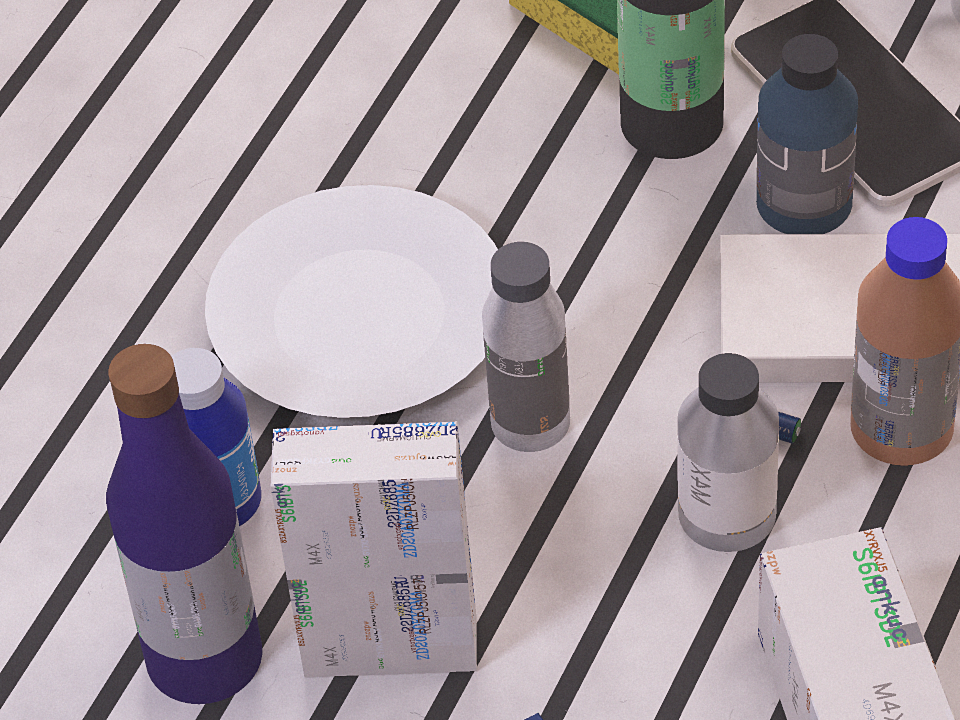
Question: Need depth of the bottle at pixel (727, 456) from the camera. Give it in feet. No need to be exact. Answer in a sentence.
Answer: The distance from the camera to the bottle at pixel (727, 456) comes out to 5 ft.

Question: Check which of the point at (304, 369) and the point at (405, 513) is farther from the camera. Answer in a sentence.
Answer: Looking at the point at (304, 369) and the point at (405, 513), the one further back is the point at (304, 369).

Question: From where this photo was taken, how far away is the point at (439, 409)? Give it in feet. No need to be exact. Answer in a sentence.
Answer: The distance from the camera to the point at (439, 409) comes out to 6 ft.

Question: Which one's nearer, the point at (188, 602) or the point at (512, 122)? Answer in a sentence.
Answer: Depth-wise, of the point at (188, 602) and the point at (512, 122), the nearer is the point at (188, 602).

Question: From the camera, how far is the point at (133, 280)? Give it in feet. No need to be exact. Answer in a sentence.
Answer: The point at (133, 280) sits 6 ft from the camera.

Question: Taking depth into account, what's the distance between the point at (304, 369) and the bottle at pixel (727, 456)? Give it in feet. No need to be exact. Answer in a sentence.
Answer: A straight line from the point at (304, 369) to the bottle at pixel (727, 456) would be 1 ft long.

